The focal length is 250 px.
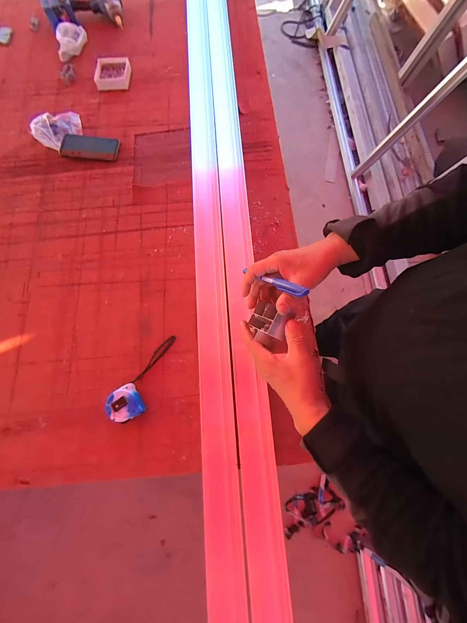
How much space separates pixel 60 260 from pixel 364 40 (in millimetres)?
2607

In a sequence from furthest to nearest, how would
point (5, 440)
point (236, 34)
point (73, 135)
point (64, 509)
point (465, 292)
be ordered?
point (64, 509) > point (236, 34) > point (73, 135) > point (5, 440) > point (465, 292)

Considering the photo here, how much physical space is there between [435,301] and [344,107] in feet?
6.691

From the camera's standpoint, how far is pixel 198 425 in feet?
1.747

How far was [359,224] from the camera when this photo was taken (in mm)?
324

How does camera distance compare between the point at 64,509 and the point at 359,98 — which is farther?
the point at 359,98

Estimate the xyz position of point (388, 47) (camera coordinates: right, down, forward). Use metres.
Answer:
(1.154, -1.969, 1.848)

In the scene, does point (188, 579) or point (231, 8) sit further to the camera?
point (188, 579)

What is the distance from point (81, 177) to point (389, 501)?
959 mm

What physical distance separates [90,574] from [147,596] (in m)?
0.271

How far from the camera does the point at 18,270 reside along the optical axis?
647 millimetres

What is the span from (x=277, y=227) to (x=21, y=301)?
680 millimetres

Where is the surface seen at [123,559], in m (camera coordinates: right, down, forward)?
(-0.463, 1.044, 1.044)

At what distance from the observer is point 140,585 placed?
3.324 ft

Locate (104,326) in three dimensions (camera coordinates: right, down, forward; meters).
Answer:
(-0.313, 0.037, 0.601)

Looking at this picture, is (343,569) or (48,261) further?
(343,569)

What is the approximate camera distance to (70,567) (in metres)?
1.071

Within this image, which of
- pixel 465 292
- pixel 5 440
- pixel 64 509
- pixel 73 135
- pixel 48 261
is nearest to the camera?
pixel 465 292

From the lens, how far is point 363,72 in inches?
68.58

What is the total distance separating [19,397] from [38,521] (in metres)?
1.019

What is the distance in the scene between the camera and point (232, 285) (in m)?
0.760

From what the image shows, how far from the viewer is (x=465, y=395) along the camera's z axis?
0.671 ft

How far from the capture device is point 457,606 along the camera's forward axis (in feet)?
0.667
